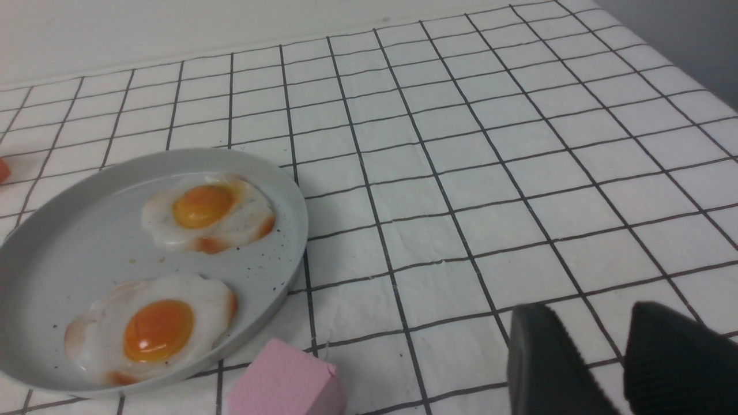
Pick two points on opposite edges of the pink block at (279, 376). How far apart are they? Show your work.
True size: about 4.1 cm
Edges: (241, 376), (338, 376)
Apparent size = 338 - 241 = 97 px
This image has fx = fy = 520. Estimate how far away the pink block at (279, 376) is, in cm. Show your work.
Distance from the camera = focal length * true size / apparent size = 520 * 4.1 / 97 = 22.0 cm
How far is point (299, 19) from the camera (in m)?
0.529
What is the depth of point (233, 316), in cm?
28.2
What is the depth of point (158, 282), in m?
0.298
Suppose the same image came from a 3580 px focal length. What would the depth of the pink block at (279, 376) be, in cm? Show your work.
Distance from the camera = focal length * true size / apparent size = 3580 * 4.1 / 97 = 151.3 cm
